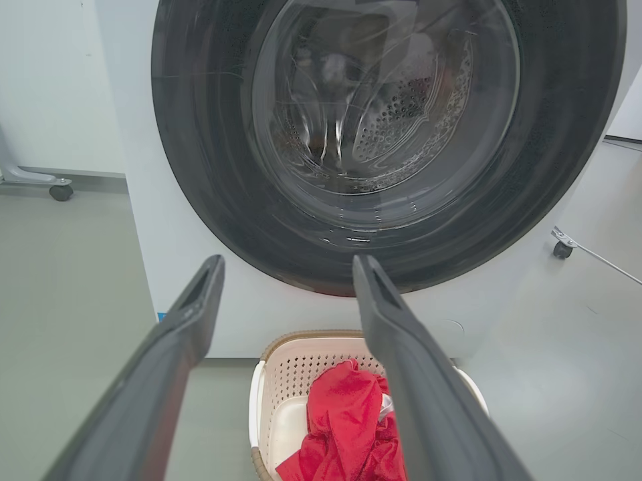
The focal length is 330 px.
Input: Is the point at x=133, y=270 nearer the camera than the basket near x=293, y=374, or is it the reverse? Return JSON.
Output: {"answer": "basket near x=293, y=374"}
Input: how far away is the point at x=90, y=126 from the camera in this shot
Give it in millimeters. Return JSON.
Output: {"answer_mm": 1050}
Input: Which sits further from the lens, the point at x=611, y=195 or the point at x=31, y=206? Return JSON.
Output: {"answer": "point at x=611, y=195"}
Input: Along the viewing direction, how far away is the point at x=148, y=314? Give it in millimeters. Return JSON.
Output: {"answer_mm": 685}
Input: Estimate the camera's range to the point at x=82, y=137. Give it in millimeters. Return JSON.
Output: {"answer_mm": 1069}
Input: Any idea how far the basket near x=293, y=374 is from the point at x=82, y=137? Give it in millimeters. Return JSON.
Output: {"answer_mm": 1130}
Input: camera to the point at x=223, y=41 distance pls
Give it in millimeters. Return JSON.
Output: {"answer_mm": 304}
